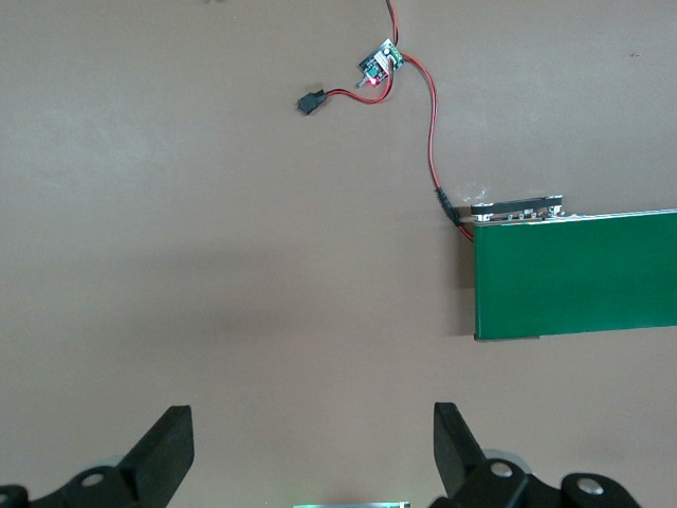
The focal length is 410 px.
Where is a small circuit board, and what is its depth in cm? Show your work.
Pixel: (374, 66)
Endpoints: (357, 84), (397, 49)
Span in pixels = √((397 - 357)² + (84 - 49)²) = 53 px
Physical span ≈ 6.5 cm
Distance = focal length × physical span / span in pixels = 410 × 6.5 / 53 = 50.3 cm
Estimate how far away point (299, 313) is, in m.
0.61
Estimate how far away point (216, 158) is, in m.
0.56
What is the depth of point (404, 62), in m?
0.53
